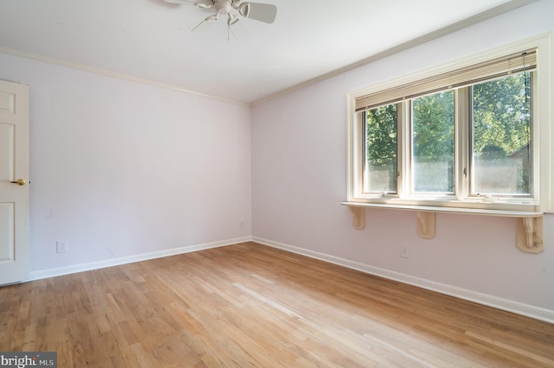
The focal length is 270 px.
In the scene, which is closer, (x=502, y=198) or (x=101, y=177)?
(x=502, y=198)

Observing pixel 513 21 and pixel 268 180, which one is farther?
pixel 268 180

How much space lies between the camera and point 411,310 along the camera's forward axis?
2.23 meters

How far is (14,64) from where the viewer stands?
292 centimetres

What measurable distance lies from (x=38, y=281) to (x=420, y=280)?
4.07 meters

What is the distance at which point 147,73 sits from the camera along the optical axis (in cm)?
349

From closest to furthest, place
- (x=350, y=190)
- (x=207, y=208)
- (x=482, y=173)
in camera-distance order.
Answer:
(x=482, y=173) → (x=350, y=190) → (x=207, y=208)

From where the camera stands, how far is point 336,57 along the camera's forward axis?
3074 mm

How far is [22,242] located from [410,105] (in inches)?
173

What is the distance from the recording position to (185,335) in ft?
6.19

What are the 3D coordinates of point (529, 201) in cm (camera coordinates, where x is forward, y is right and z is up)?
(214, 203, -14)

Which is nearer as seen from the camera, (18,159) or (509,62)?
(509,62)

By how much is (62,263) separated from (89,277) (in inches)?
16.9

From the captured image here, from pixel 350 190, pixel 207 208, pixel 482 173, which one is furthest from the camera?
pixel 207 208

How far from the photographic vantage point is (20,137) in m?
2.84

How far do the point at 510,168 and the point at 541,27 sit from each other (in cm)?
109

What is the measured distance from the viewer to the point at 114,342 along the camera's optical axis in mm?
1800

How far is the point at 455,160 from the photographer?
256cm

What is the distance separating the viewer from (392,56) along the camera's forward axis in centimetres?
292

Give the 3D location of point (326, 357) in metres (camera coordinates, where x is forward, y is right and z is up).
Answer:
(1.65, 0.31, -1.07)

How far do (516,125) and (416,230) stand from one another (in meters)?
1.24

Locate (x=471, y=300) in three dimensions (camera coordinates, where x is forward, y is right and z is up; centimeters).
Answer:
(237, 173, -104)

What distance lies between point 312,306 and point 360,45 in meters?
2.62
